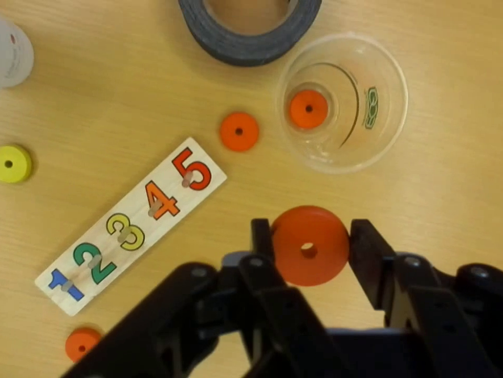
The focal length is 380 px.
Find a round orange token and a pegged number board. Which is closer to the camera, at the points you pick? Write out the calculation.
Round orange token: pixel (311, 240), depth ≈ 16.7 cm
Pegged number board: pixel (183, 180), depth ≈ 37.2 cm
Depths: 16.7 < 37.2
Closer to the camera: round orange token
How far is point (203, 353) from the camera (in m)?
0.118
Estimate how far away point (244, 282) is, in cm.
11.6
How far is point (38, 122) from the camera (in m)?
0.368
